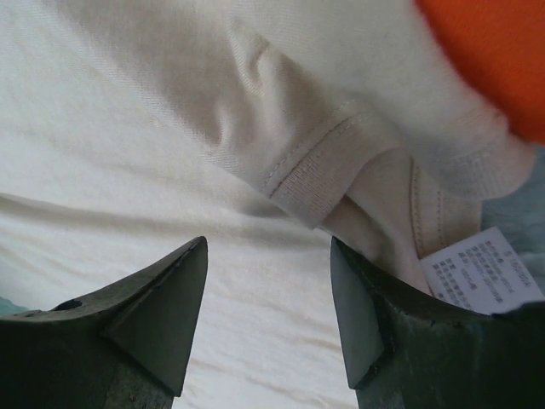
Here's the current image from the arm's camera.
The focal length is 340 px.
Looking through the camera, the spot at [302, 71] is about 10.6 cm away.
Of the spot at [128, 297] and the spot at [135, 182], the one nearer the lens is the spot at [128, 297].
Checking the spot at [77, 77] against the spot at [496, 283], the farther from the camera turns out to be the spot at [77, 77].
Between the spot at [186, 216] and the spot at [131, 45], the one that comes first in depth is the spot at [131, 45].
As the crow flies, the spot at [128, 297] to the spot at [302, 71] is 8.2 cm.
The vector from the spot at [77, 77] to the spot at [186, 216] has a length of 8.4 cm.
